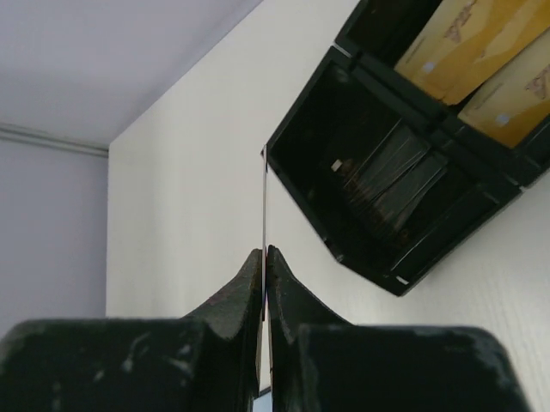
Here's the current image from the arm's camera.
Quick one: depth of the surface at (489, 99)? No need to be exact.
around 0.26 m
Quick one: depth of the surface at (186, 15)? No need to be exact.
around 0.54 m
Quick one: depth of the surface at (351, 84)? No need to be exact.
around 0.30 m
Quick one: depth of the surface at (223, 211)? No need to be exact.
around 0.51 m
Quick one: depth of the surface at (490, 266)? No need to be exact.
around 0.25 m
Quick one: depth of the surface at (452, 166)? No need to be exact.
around 0.27 m
